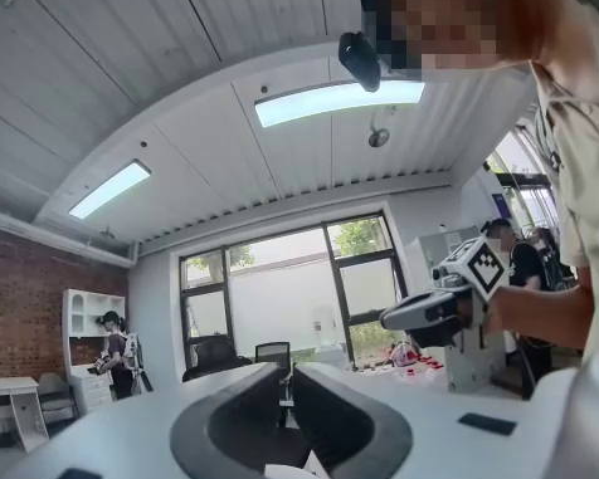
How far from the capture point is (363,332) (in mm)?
2375

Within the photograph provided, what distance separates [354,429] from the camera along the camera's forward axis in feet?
0.175

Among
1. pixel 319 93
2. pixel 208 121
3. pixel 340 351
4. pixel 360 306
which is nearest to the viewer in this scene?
pixel 319 93

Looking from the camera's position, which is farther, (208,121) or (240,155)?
(240,155)

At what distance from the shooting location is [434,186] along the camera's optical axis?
2749mm

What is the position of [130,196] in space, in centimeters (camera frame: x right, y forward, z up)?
(-207.1, 185.5, 61.1)

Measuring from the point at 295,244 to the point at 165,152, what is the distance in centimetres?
212.3

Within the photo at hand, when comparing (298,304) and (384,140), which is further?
(298,304)

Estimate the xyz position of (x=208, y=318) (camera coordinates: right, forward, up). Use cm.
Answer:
(-151.2, 274.4, -129.4)

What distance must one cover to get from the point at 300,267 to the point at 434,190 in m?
2.476

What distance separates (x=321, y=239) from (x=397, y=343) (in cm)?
185.9

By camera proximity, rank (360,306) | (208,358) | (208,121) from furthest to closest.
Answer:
(360,306) > (208,121) > (208,358)

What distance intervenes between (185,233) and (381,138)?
2976 millimetres

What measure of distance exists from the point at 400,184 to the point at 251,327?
312.0 cm

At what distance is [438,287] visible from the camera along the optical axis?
0.255 meters

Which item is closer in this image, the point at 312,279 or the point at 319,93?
the point at 319,93

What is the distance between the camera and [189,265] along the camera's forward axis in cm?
309.3

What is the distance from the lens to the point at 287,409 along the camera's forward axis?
1020mm

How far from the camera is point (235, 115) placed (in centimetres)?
146.4

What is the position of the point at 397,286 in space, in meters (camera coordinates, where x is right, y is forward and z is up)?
(1.433, 2.577, -0.645)

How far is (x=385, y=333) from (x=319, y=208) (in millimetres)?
2028

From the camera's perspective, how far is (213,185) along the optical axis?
218.3cm

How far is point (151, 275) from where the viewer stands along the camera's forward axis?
277.1 centimetres
